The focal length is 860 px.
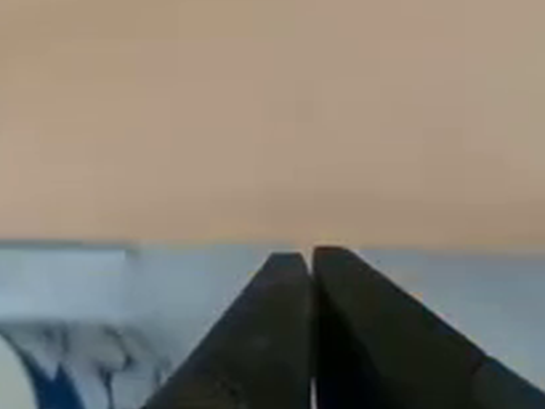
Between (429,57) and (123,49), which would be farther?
(123,49)

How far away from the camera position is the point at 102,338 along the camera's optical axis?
37.4 cm

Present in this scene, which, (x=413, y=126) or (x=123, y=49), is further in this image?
(x=123, y=49)

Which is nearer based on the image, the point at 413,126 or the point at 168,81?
the point at 413,126

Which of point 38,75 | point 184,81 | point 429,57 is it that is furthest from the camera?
point 38,75

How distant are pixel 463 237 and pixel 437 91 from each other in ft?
0.11

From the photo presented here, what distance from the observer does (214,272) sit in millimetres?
408

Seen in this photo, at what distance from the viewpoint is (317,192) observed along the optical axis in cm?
20.8

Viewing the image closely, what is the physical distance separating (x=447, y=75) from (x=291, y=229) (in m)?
0.05

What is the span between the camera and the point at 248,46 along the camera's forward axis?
22.0 cm

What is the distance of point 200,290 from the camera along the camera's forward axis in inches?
16.25

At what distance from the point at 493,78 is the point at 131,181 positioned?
0.10 metres

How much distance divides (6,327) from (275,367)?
0.29 meters

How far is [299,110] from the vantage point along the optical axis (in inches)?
8.34

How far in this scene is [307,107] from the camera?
210mm

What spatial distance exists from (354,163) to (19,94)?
122 millimetres

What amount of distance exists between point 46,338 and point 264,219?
16.5 cm

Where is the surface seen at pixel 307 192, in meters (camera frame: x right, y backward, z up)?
(0.008, -0.210, 0.003)

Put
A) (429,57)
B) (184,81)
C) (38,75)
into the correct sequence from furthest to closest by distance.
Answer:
(38,75) > (184,81) > (429,57)

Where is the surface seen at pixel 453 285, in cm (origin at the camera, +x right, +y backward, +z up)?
(7.0, -34.8, -3.1)

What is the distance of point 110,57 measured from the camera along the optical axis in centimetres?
24.8

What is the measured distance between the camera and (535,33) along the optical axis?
0.593ft

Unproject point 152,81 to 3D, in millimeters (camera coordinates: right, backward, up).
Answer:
(-34, -238, 35)
